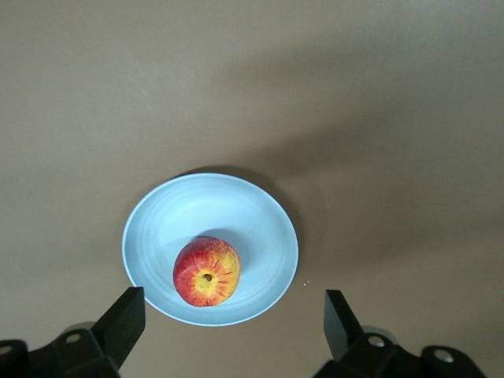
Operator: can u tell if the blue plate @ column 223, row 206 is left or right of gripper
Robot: left
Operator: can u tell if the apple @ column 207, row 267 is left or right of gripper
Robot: left
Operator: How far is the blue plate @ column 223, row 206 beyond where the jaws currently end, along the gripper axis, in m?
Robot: 0.188 m
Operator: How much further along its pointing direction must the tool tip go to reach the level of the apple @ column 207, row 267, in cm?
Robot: 14.2 cm
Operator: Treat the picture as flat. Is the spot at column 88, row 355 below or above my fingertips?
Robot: below
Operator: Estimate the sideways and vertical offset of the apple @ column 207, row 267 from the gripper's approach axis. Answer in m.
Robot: 0.037 m left; 0.026 m down
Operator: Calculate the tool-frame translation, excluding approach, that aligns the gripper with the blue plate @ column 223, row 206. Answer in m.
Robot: 0.026 m left; 0.029 m up
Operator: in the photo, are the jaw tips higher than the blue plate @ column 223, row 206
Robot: no
